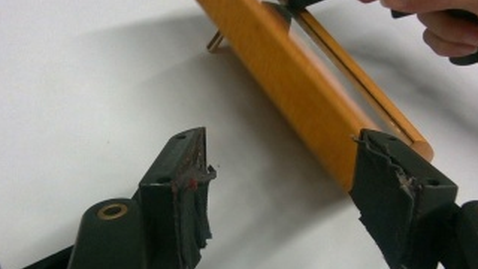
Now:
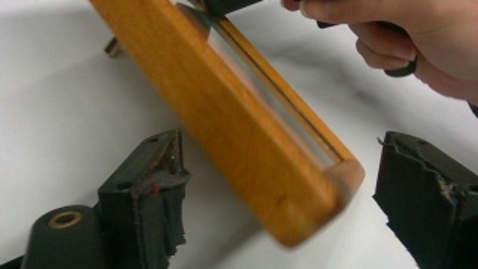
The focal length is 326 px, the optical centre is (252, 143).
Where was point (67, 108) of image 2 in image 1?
[183, 94]
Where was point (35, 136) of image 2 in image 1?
[162, 115]
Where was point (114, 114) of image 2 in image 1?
[218, 100]
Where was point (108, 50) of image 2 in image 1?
[209, 46]
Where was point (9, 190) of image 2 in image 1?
[150, 154]
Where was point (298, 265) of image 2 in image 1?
hidden
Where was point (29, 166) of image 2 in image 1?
[161, 137]
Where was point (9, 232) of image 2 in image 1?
hidden
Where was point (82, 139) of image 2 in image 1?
[197, 119]
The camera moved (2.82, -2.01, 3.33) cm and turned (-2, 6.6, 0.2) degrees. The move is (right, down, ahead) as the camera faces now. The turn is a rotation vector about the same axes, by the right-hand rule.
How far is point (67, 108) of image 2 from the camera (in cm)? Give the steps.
Match in image 1: (183, 94)
Lens distortion: small
With the camera's turn undone = (183, 94) rotated by (2, -6.6, -0.2) degrees = (142, 81)
Shift in x = 142 − 67 = 75 px
Pixels from centre = 142 − 252 = -110 px
Depth = (focal length × move right − pixels from centre × move ahead) / shift = (326 × 2.82 − (-110) × 3.33) / 75 = (919.32 − (-366.3)) / 75 = 1285.62 / 75 = 17.1 cm
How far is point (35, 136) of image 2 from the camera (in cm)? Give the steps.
Match in image 1: (162, 115)
Lens distortion: small
With the camera's turn undone = (162, 115) rotated by (2, -6.6, -0.2) degrees = (120, 103)
Shift in x = 120 − 35 = 85 px
Pixels from centre = 120 − 252 = -132 px
Depth = (focal length × move right − pixels from centre × move ahead) / shift = (326 × 2.82 − (-132) × 3.33) / 85 = (919.32 − (-439.56)) / 85 = 1358.88 / 85 = 16.0 cm
